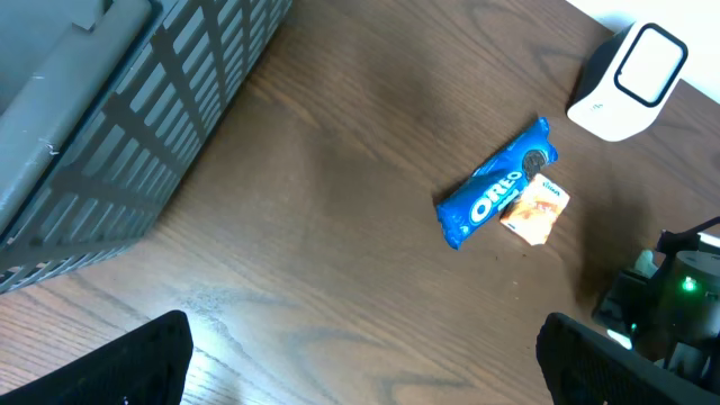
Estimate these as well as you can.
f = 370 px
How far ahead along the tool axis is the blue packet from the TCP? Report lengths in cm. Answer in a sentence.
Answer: Along the gripper's pointing direction, the blue packet lies ahead of the fingertips by 31.4 centimetres.
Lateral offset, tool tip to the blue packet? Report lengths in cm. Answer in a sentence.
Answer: Relative to the jaws, the side-to-side position of the blue packet is 15.7 centimetres right.
